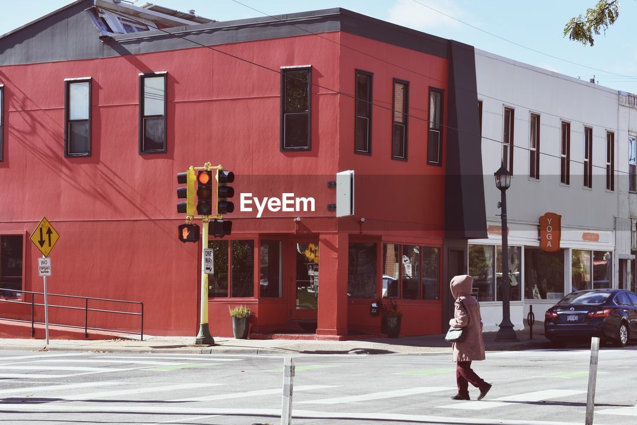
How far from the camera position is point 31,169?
29806 mm

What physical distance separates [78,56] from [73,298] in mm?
7203

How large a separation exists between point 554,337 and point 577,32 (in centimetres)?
1693

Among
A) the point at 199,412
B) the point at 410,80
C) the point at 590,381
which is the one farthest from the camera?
the point at 410,80

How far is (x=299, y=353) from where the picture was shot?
22.7 metres

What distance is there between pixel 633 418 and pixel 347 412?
3.40 m

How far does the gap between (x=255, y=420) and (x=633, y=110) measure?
32605 mm

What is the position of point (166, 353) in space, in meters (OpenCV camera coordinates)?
(-3.55, 3.29, 22.95)

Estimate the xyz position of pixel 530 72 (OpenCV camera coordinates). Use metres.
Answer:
(7.38, -4.86, 33.86)

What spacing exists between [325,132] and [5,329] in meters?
11.2

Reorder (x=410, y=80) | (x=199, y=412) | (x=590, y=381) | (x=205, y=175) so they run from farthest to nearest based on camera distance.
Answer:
(x=410, y=80), (x=205, y=175), (x=199, y=412), (x=590, y=381)

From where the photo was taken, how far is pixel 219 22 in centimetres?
2702

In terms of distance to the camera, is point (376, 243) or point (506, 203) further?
point (506, 203)

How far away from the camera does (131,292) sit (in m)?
28.1

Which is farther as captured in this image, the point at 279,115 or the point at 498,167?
the point at 498,167

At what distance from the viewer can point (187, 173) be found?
918 inches

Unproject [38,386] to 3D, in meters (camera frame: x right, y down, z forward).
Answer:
(-4.48, 2.77, 15.74)

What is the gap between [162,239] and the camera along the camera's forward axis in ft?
90.7

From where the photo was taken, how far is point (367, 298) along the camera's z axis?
86.9 ft

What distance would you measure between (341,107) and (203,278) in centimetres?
585

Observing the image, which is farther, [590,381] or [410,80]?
[410,80]

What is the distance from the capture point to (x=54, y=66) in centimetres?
2967

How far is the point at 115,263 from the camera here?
28.3 meters
